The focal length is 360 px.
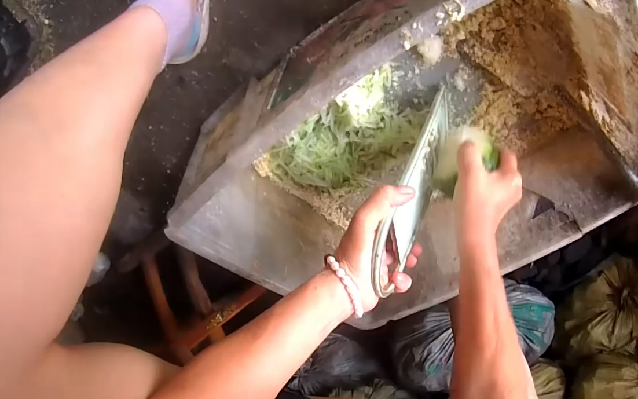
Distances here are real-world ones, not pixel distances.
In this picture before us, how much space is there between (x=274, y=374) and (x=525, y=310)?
2.167ft

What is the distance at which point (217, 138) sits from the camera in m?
0.406

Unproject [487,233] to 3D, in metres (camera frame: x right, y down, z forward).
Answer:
(0.165, 0.031, 0.321)

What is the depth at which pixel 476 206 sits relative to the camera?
12.57 inches

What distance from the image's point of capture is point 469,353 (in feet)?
0.971

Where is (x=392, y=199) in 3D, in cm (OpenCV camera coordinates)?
(6.1, 0.0, 29.3)

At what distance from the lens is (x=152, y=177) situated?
528 mm

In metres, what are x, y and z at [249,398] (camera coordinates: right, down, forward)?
(-0.055, 0.144, 0.231)

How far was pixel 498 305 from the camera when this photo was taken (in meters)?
0.299

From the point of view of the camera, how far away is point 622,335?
1.977ft

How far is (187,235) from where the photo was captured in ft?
1.142

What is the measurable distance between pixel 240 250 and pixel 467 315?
0.256 m

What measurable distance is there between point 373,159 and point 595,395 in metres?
0.754

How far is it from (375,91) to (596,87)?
0.288 metres

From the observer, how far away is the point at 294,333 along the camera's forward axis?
263 millimetres

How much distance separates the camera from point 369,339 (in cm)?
95.3

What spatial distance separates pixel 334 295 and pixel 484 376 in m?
0.165
